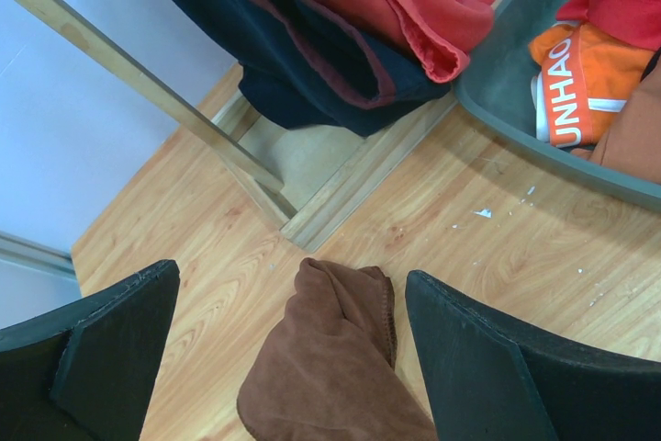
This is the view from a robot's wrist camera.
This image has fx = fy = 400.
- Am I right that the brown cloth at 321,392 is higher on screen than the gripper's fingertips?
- No
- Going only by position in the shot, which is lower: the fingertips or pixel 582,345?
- Pixel 582,345
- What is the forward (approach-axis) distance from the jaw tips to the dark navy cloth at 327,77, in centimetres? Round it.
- 16 cm
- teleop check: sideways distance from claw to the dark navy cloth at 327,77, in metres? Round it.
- Right by 0.02 m
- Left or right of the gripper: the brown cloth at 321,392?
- Right
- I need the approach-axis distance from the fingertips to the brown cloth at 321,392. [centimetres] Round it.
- 2 cm
